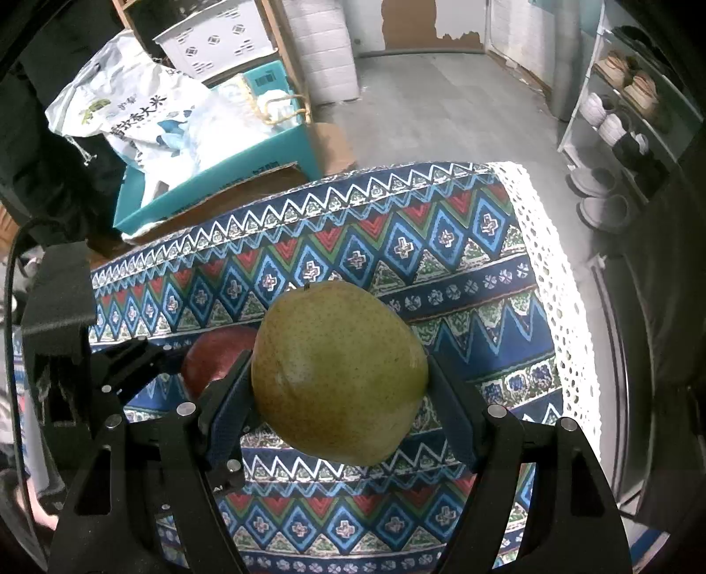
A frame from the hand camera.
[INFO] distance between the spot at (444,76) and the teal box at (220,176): 112 centimetres.
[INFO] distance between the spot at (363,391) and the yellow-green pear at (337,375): 1 centimetre.
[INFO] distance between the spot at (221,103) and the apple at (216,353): 33 centimetres.
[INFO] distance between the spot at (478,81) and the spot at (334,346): 132 centimetres.
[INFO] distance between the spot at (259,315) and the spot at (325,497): 15 centimetres.
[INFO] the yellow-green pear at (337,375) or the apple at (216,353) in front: The yellow-green pear.
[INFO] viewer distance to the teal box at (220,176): 33 centimetres.
